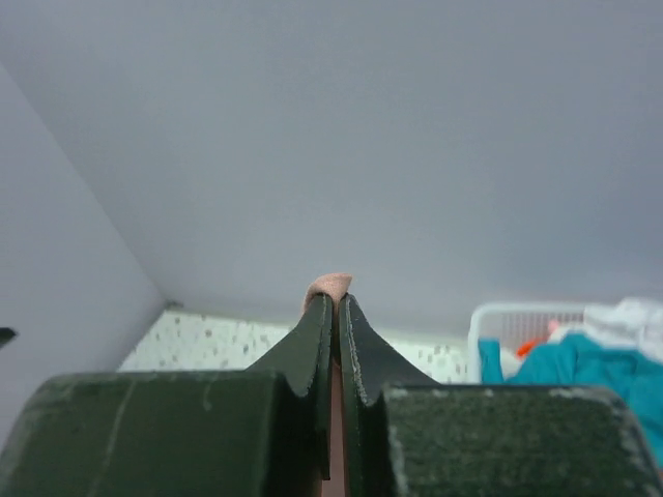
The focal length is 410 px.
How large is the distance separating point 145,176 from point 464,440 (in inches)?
34.30

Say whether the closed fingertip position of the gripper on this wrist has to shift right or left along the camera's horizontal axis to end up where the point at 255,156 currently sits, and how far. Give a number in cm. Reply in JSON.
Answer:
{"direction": "left", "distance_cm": 13.7}

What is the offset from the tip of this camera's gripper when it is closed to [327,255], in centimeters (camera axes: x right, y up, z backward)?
(-2.1, 1.7, -61.3)

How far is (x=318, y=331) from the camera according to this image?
106 millimetres

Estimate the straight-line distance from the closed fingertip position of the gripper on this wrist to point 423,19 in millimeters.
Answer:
433

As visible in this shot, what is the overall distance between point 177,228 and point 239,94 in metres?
0.375

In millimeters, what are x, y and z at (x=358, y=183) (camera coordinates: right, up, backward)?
(30, 111, -636)

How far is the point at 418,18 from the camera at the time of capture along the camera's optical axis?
46.1 cm

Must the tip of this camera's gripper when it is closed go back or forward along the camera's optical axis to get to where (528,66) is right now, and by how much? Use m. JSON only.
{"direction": "forward", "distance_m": 0.307}

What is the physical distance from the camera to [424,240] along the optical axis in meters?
0.665

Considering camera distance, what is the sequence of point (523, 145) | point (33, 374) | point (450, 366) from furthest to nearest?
point (33, 374) > point (450, 366) > point (523, 145)

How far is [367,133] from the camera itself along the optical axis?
575mm

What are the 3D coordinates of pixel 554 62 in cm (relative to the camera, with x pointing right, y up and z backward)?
(23.8, 21.3, -44.5)

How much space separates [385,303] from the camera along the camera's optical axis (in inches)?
31.32

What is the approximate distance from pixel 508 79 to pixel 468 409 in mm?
524

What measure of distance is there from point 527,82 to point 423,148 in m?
0.150

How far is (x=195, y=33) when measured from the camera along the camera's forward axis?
0.562 metres

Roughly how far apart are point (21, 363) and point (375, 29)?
860 millimetres

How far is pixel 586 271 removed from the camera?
0.600 meters

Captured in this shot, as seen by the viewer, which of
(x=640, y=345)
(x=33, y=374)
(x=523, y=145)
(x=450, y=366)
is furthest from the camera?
(x=33, y=374)

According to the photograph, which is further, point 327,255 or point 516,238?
point 327,255

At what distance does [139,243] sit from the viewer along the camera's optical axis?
3.124 ft

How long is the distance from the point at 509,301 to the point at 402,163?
306mm

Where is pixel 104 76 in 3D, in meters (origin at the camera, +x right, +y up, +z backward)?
(-0.390, 0.296, -0.666)

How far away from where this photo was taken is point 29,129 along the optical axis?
0.768 m

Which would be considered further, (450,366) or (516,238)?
(450,366)

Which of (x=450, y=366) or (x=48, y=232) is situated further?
(x=48, y=232)
